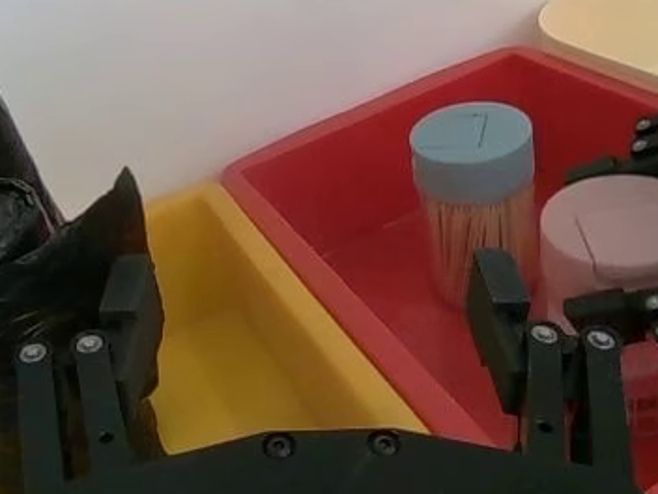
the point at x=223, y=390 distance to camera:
34 centimeters
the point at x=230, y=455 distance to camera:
11 centimeters
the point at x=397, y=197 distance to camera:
41 centimeters
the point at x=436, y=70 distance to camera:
40 centimeters
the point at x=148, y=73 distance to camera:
32 centimeters
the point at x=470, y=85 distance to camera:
40 centimeters
